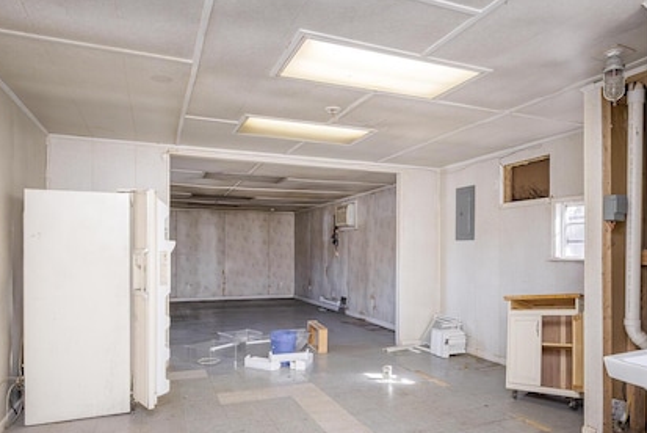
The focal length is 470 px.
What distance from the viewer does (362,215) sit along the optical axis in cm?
932

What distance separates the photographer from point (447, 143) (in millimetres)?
5148

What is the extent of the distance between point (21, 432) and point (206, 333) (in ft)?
13.0

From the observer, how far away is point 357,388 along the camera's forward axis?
14.6 feet

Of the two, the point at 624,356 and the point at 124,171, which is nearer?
the point at 624,356

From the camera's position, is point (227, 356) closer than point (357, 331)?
Yes

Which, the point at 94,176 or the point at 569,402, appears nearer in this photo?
the point at 569,402

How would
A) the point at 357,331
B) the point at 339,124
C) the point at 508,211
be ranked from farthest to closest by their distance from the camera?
the point at 357,331 > the point at 508,211 > the point at 339,124

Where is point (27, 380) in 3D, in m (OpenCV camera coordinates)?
(-2.19, 1.23, 3.58)

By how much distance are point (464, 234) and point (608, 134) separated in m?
2.98

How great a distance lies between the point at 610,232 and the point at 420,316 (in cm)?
361

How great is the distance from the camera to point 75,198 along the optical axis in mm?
3828

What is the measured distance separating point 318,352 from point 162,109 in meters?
3.53

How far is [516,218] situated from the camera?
5.21 metres

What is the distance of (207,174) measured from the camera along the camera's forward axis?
728cm

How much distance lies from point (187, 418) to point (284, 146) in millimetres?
2975

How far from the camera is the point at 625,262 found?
10.1ft

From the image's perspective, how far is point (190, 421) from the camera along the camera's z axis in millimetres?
3636

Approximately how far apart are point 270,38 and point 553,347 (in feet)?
11.1

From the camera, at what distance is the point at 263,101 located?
3.86m

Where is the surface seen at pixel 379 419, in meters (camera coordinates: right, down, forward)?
(0.45, 1.60, 3.59)

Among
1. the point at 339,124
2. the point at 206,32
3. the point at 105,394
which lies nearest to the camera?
the point at 206,32

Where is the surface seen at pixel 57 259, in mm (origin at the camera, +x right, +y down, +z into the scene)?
(-2025, 342, 3739)
